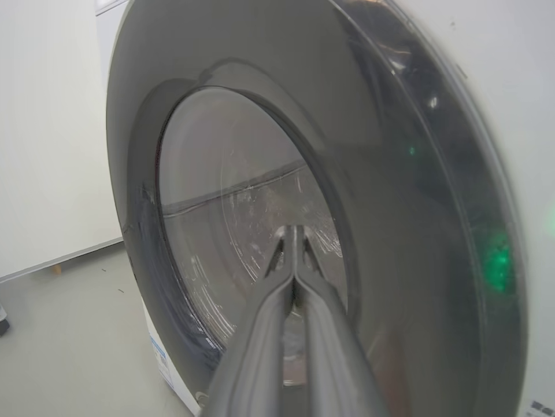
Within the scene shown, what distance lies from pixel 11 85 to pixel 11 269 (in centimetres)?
54.1

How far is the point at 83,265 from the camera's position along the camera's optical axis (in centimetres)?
107.8

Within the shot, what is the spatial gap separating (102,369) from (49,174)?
2.002 ft

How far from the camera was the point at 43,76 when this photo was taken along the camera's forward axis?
81.9 cm

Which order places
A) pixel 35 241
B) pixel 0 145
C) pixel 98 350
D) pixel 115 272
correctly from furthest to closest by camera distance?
pixel 115 272, pixel 35 241, pixel 0 145, pixel 98 350

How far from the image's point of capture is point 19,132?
31.80 inches

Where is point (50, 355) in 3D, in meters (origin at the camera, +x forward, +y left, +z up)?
(0.673, 0.570, -0.366)

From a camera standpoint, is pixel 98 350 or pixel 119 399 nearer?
pixel 119 399

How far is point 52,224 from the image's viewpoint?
910 millimetres

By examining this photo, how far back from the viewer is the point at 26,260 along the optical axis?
0.88m

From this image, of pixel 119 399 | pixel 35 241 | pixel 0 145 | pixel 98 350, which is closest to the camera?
pixel 119 399

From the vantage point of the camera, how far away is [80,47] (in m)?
0.86

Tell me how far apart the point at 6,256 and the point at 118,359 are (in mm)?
523

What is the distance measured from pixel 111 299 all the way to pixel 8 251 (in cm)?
33.5

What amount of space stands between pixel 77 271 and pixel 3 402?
21.40 inches

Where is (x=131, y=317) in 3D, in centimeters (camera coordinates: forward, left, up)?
(81.1, 42.8, -31.5)

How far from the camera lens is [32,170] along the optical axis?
0.85 metres

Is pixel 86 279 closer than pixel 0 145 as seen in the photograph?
No

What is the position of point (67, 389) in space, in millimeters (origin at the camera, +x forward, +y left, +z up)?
(587, 463, -397)

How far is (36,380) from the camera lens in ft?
1.99

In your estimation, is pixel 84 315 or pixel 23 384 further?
pixel 84 315

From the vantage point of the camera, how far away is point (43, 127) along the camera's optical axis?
843mm

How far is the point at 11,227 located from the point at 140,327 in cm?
50.2
